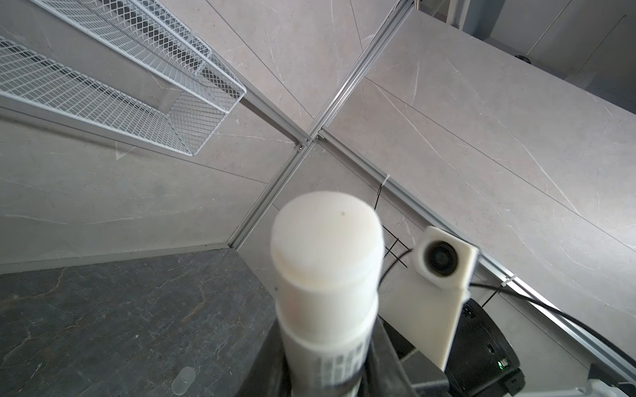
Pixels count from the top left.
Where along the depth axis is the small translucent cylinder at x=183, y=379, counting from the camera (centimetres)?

Roughly 41.7 cm.

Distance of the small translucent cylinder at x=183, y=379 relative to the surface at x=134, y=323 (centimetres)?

I get 12.4 cm.

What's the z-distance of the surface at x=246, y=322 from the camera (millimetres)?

About 604 mm from the camera.

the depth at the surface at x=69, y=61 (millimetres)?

It's roughly 307 mm from the lens.

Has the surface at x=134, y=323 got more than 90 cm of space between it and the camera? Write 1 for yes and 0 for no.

0

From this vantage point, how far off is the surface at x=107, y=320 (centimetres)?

41.3 cm or so.

